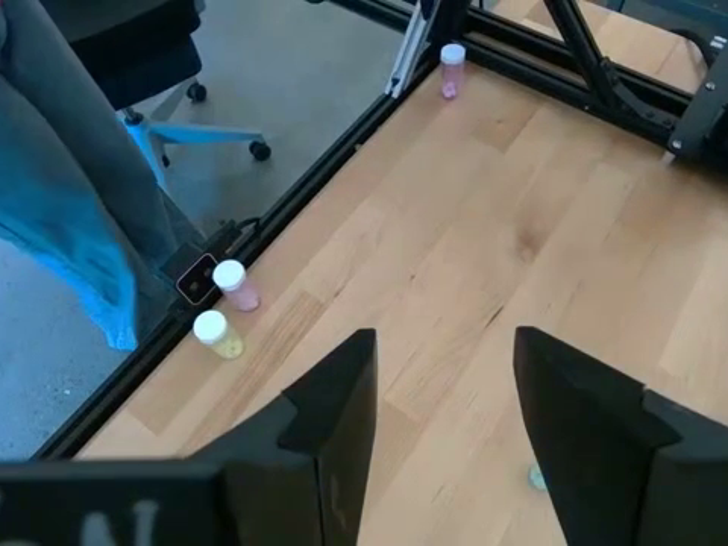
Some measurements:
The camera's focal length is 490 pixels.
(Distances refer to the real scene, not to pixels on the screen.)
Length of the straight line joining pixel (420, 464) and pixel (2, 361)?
Approx. 149.4cm.

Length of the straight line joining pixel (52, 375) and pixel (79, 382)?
Approx. 8.8cm.

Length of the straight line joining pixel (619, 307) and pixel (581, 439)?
Approx. 42.7cm.

